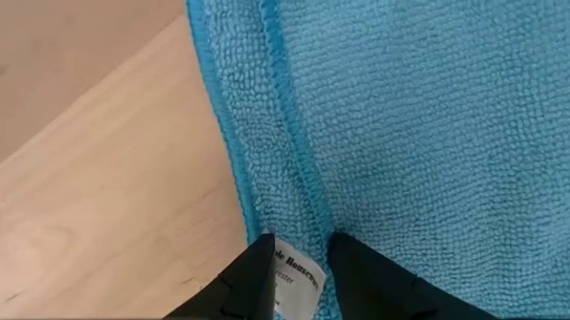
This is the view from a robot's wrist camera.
measured fingertip distance to the white label at (300, 289)	1.2cm
